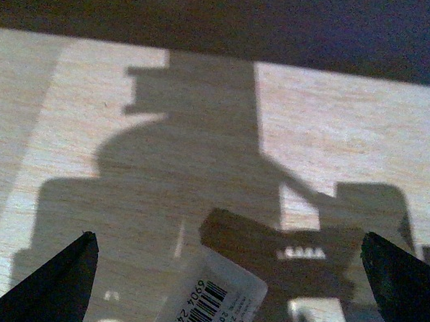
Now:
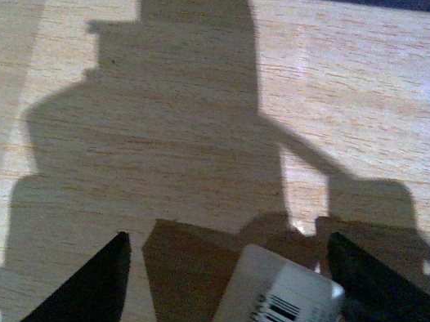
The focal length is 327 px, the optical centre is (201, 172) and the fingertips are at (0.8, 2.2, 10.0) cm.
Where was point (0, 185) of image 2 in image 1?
[12, 196]
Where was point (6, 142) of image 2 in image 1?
[20, 163]
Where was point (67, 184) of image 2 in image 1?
[62, 197]
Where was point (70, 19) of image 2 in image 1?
[76, 72]
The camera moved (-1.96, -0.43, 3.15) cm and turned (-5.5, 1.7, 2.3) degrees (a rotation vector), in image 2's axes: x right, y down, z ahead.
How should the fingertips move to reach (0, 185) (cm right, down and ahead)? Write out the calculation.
Match in image 1: (12, 196)
Lens distortion: small
With the camera's turn undone = (12, 196) rotated by (5.5, -1.7, -2.3) degrees = (0, 173)
Parallax in y = 173 - 185 = -12 px
Pixels from centre = 173 - 172 = 1 px
Depth = (focal length × move down - pixels from centre × move ahead) / parallax = (327 × (-0.43) - 1 × 3.15) / (-12) = (-140.61 - 3.15) / (-12) = -143.76 / (-12) = 12.0 cm
Right of the camera = (x - centre x) × depth / focal length = (0 - 201) × 12.0 / 327 = -7.4 cm
Down from the camera = (y - centre y) × depth / focal length = (185 - 172) × 12.0 / 327 = 0.5 cm
From the fingertips = (right, down, depth) - fingertips = (-7.4, 0.5, 12.0) - (0.8, 2.2, 10.0) = (-8.2, -1.7, 2.0) cm
Between the fingers? no
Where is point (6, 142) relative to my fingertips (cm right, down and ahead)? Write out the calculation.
Match in image 1: (20, 163)
Lens distortion: small
With the camera's turn undone = (20, 163) rotated by (5.5, -1.7, -2.3) degrees = (5, 139)
Parallax in y = 139 - 142 = -3 px, too small to triangulate
Estimated depth ≈ 11.7 cm
Right of the camera = (x - centre x) × depth / focal length = (6 - 201) × 11.7 / 327 = -7.0 cm
Down from the camera = (y - centre y) × depth / focal length = (142 - 172) × 11.7 / 327 = -1.1 cm
From the fingertips = (right, down, depth) - fingertips = (-7.0, -1.1, 11.7) - (0.8, 2.2, 10.0) = (-7.8, -3.3, 1.7) cm
Between the fingers? no
